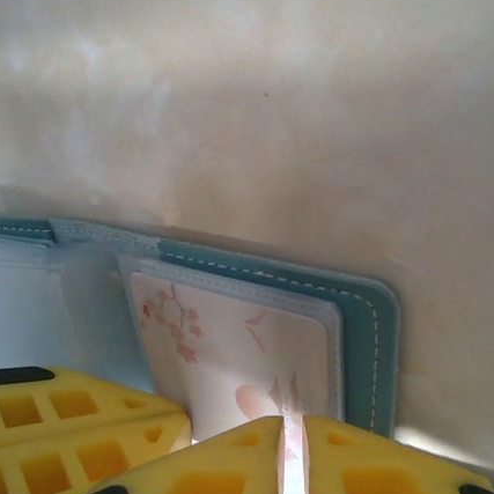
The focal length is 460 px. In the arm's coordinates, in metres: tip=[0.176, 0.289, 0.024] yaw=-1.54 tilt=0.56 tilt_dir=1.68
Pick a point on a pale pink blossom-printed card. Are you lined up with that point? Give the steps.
Pale pink blossom-printed card: pixel (228, 344)
Spot straight below the gripper: (312, 414)
Gap right in the image ≈ -0.022 m
Gap up in the image ≈ 0.012 m
Image right, in the arm's axes = (cos(yaw), sin(yaw)) = (cos(-1.54), sin(-1.54)) = (0.031, -1.000)
Image up, in the arm's axes = (-sin(yaw), cos(yaw)) = (1.000, 0.031)
Move = gap right * image right + gap up * image up = -0.022 * (0.031, -1.000) + 0.012 * (1.000, 0.031) = (0.011, 0.022) m
Goal = tip + move = (0.176, 0.289) + (0.011, 0.022) = (0.187, 0.311) m
Length of the move = sqrt(0.011^2 + 0.022^2) = 0.025 m
Lined up (within 0.02 m)? 0.025 >= 0.02, so no
